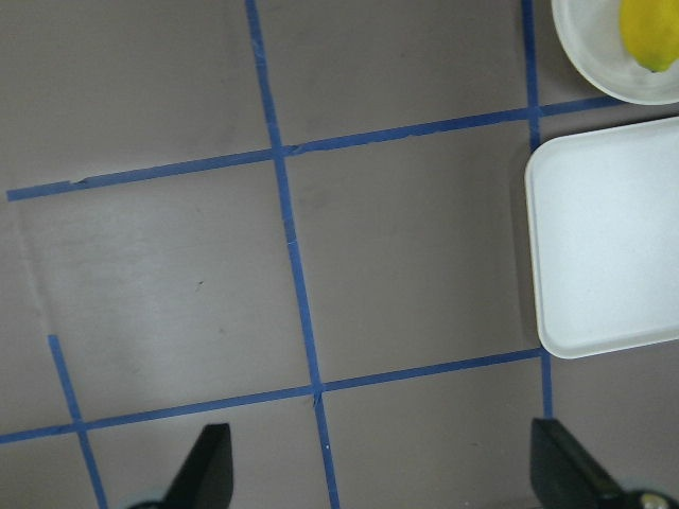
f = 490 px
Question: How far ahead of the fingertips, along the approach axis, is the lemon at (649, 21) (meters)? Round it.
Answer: 0.25 m

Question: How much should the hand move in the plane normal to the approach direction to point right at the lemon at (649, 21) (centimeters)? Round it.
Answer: right: 23 cm, then up: 22 cm

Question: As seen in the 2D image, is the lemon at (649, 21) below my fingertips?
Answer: no

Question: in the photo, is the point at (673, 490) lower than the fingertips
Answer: yes

